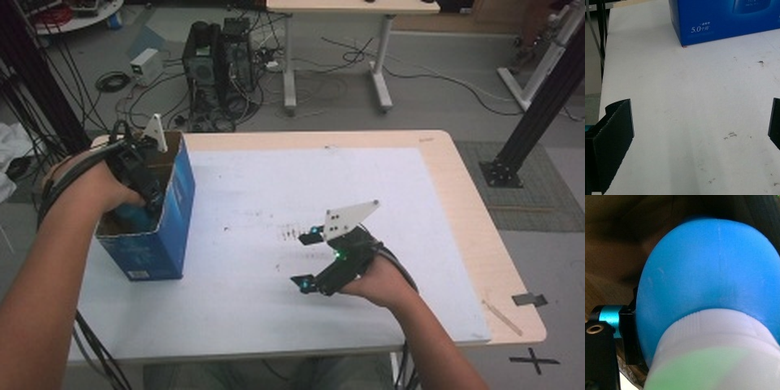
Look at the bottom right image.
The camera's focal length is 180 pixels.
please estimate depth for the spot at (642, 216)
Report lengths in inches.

8.1

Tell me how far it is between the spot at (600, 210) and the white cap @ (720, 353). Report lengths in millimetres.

122

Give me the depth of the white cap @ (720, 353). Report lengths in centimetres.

4.8

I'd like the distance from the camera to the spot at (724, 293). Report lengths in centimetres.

6.7

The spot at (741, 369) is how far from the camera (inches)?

1.8

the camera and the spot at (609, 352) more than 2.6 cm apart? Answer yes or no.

yes

